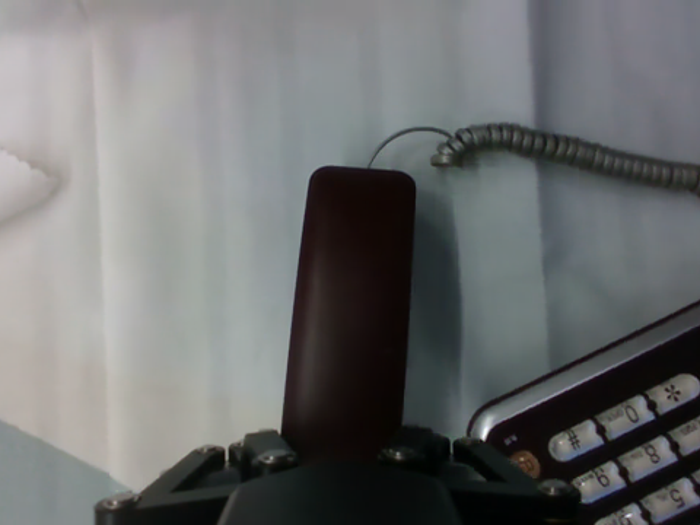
Input: How far off is the spot at column 349, row 38 from whoever took this picture (centimeters)? Roughly is fine. Return JSON.
Output: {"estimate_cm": 32}
Input: Give me the range from the camera to the spot at column 302, row 140. In centimeters, please. Roughly is fine. Return JSON.
Output: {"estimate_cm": 32}
Input: The spot at column 349, row 38 to the spot at column 616, row 305, how far (centimeters)? Roughly is fine. Return JSON.
Output: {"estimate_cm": 18}
Input: From where this photo was taken, how far away is the spot at column 299, row 35 (centimeters)? Roughly is fine. Return JSON.
Output: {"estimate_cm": 32}
Input: If you stretched a string from the spot at column 299, row 35 straight to the spot at column 445, row 134, how long would it be (centimeters)? Roughly is fine. Return JSON.
Output: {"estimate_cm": 9}
Input: Estimate how far from the lens the spot at column 445, row 134 is. In centimeters, please. Roughly is fine. Return JSON.
Output: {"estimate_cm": 31}
